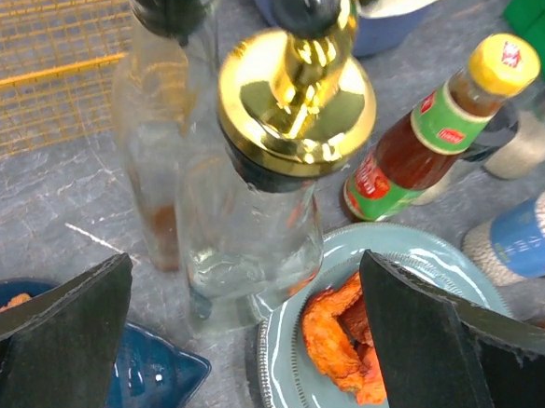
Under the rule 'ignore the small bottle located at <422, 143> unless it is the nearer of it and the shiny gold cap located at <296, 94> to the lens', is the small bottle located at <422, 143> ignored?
yes
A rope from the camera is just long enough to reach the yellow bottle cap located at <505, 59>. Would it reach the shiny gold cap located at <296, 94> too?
yes
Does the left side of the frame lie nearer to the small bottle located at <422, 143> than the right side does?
no
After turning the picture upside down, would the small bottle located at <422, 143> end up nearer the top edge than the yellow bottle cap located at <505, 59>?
yes
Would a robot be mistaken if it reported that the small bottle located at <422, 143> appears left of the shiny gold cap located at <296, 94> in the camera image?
yes
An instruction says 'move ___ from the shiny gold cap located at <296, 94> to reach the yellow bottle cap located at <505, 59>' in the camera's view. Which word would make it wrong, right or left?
left
